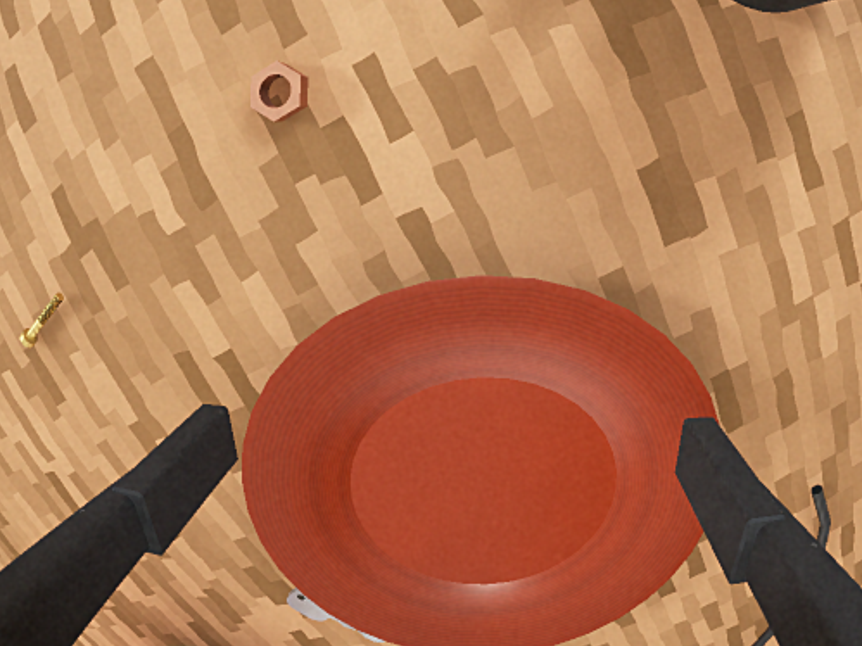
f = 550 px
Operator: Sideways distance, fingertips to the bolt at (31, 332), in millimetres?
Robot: left: 179
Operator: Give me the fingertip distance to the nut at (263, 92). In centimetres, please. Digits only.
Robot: 11.9
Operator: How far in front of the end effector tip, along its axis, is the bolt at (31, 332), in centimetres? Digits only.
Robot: 6.0
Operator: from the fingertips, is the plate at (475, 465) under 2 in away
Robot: Nope
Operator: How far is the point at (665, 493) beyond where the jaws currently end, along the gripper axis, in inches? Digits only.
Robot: 3.0
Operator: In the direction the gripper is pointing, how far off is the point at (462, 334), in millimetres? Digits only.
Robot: 67
